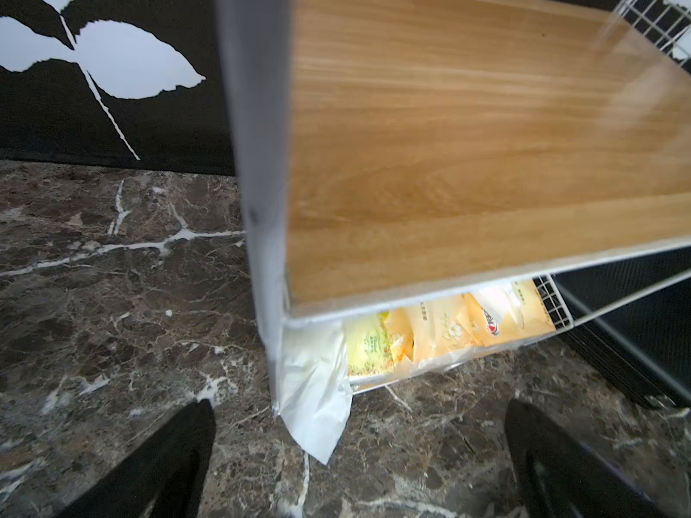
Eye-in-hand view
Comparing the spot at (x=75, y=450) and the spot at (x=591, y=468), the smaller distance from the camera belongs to the spot at (x=591, y=468).
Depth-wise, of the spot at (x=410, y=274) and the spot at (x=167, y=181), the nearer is the spot at (x=410, y=274).
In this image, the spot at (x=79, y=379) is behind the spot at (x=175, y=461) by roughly 7.1 inches.
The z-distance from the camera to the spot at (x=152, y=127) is 14.2 inches.
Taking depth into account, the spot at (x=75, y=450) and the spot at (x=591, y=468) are 13.0 inches apart.
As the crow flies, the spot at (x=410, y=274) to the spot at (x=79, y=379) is 12.5 inches.
